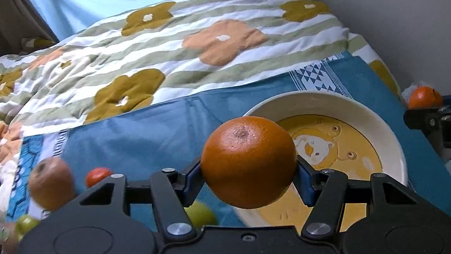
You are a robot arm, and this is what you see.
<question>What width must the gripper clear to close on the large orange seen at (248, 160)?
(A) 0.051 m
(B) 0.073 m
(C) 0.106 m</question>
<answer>A</answer>
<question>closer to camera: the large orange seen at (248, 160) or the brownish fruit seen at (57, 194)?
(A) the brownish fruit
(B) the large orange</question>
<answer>B</answer>
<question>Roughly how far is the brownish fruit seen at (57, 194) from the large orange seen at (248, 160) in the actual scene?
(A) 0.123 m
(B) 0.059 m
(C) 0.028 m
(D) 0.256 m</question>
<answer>D</answer>
